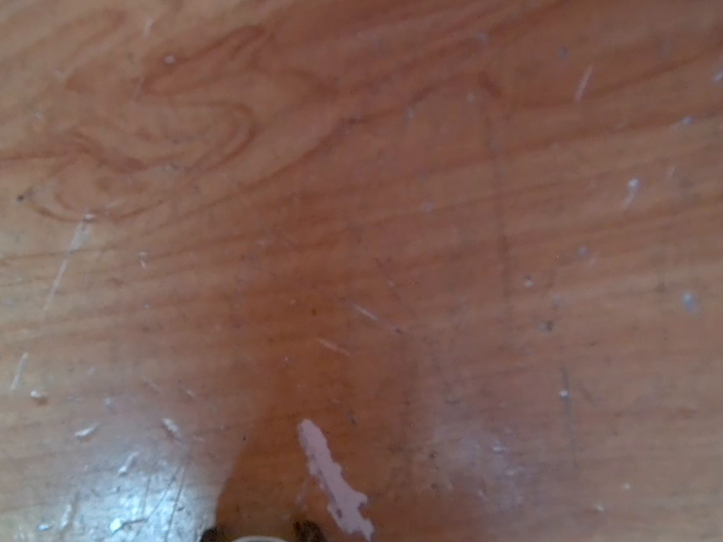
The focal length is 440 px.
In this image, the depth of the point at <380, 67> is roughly 3.2 inches.
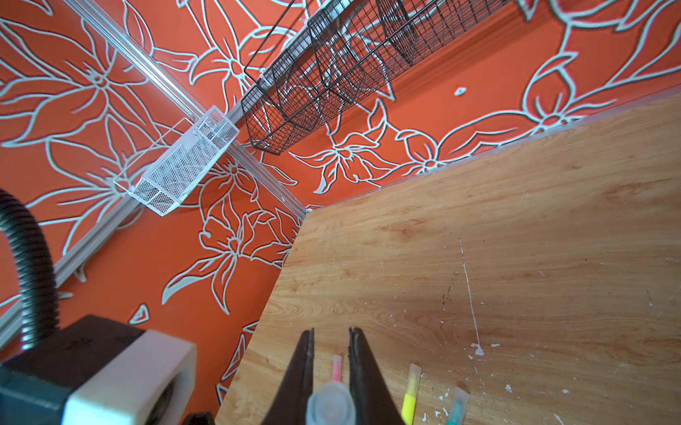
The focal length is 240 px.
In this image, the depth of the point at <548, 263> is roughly 12.7 inches.
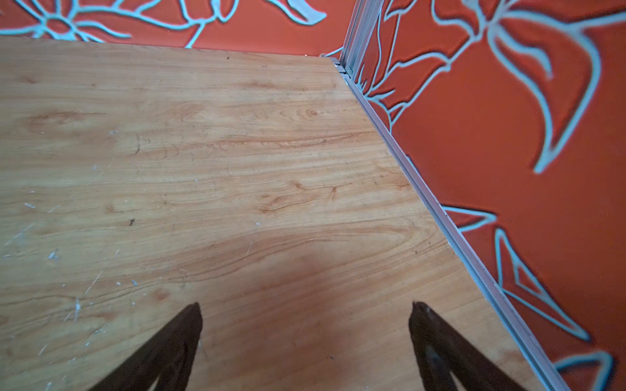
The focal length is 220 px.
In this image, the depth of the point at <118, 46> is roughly 12.1 inches.
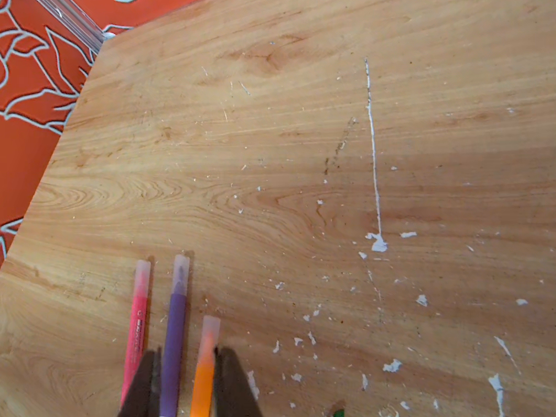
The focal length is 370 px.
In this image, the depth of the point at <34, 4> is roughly 23.5 inches.
